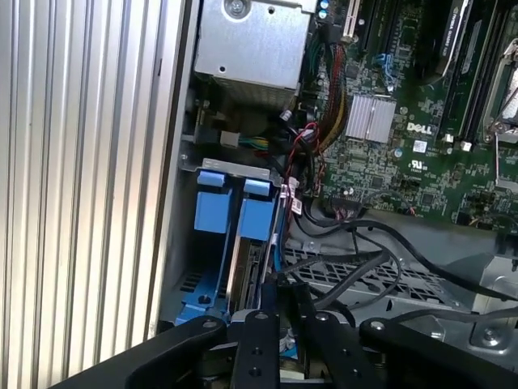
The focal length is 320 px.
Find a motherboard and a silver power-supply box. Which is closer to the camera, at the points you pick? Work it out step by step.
Motherboard: pixel (448, 165), depth ~ 34.1 cm
Silver power-supply box: pixel (252, 40), depth ~ 18.8 cm
Compare the depths: 18.8 < 34.1
Closer to the camera: silver power-supply box
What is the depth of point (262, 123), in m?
0.331
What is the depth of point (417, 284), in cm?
32.0
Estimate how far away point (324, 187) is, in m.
0.346
